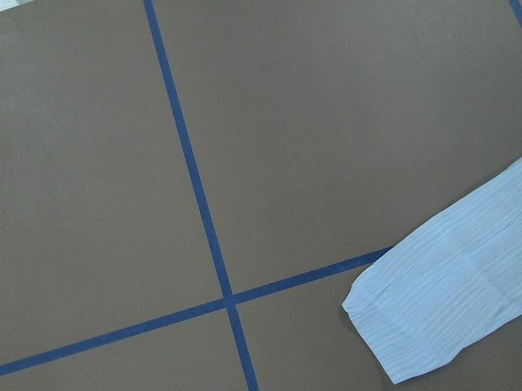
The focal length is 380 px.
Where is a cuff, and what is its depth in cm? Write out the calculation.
Pixel: (431, 318)
Edges: (425, 223), (496, 329)
Span in pixels = √((496 − 425)² + (329 − 223)²) = 128 px
Real span ≈ 12.3 cm
Distance from the camera = focal length × real span / span in pixels = 380 × 12.3 / 128 = 36.5 cm
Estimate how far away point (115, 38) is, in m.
0.441
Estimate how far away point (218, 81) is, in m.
0.427
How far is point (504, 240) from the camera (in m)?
0.384
